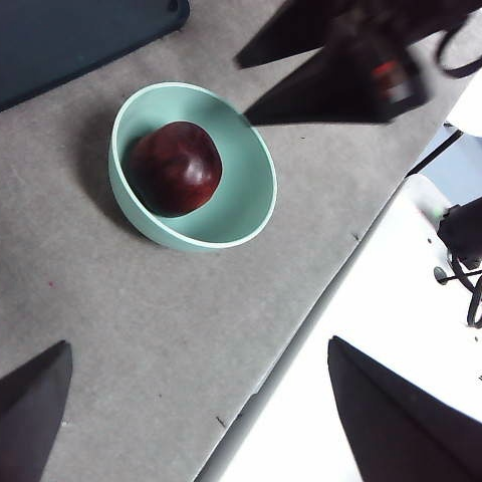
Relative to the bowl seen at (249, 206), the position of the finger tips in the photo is lower.
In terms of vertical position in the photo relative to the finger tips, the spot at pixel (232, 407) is further down.
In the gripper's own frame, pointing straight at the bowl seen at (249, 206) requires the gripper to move down.
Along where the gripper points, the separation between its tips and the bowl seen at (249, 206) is 0.22 m.
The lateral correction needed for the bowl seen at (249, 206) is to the right.
